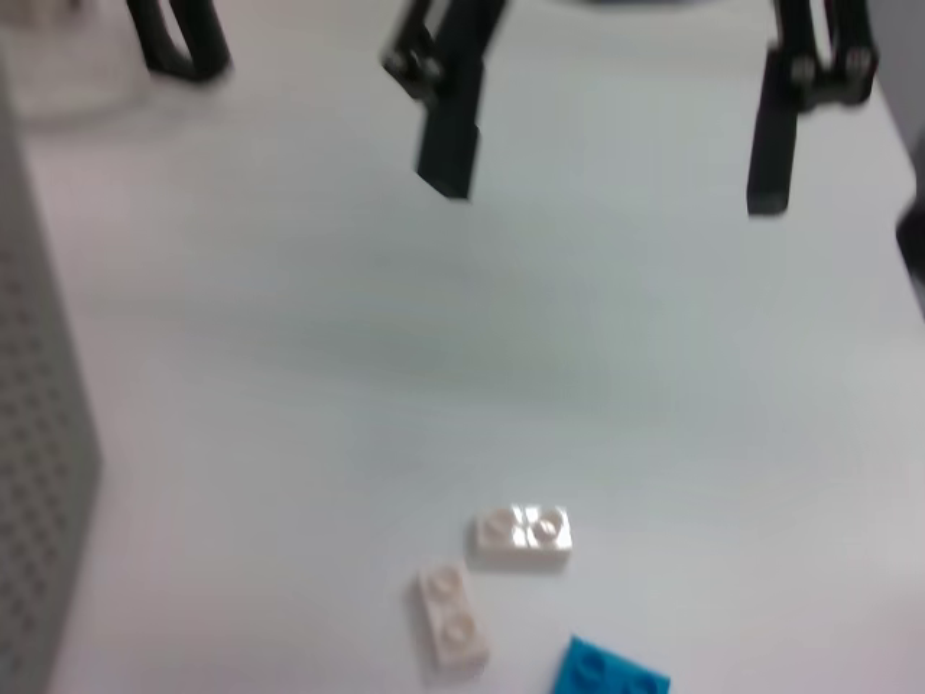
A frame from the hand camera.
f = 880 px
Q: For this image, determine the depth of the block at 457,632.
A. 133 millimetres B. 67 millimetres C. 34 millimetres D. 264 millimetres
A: D
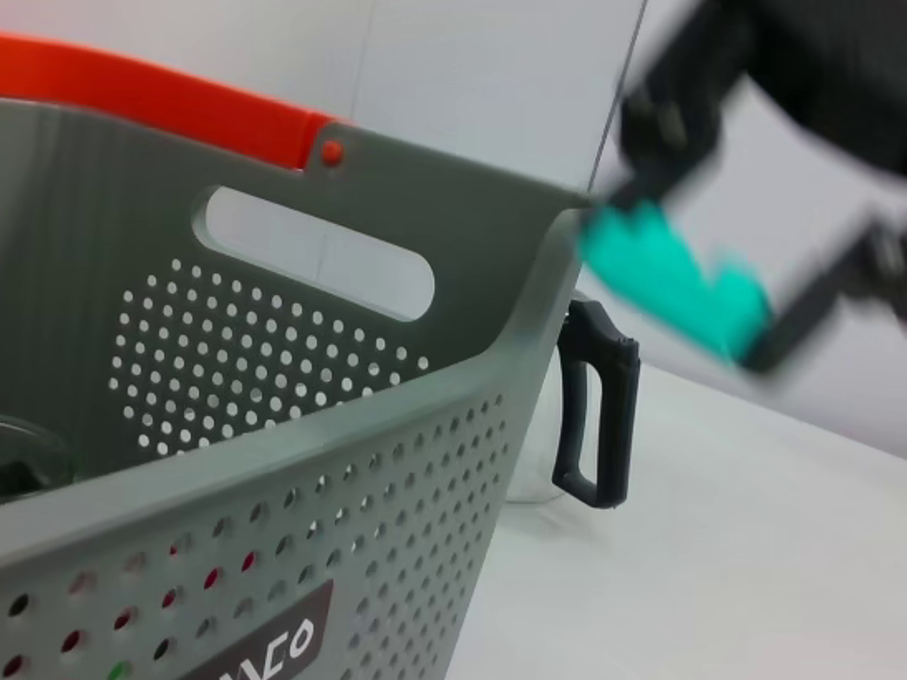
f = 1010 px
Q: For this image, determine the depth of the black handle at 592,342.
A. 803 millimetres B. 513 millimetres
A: B
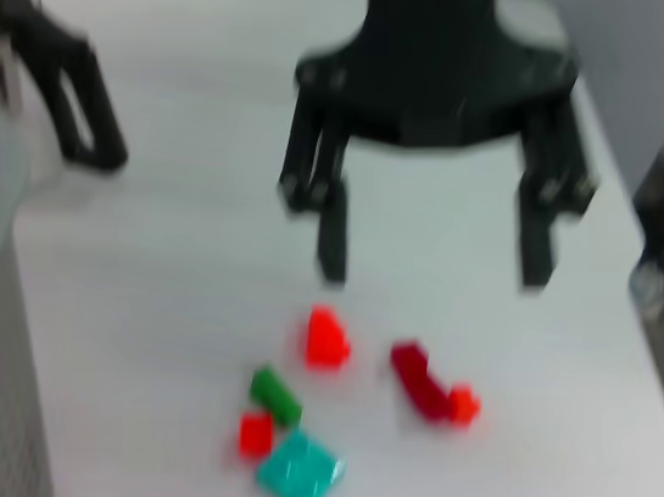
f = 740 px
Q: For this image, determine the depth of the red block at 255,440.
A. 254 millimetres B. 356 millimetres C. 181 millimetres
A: B
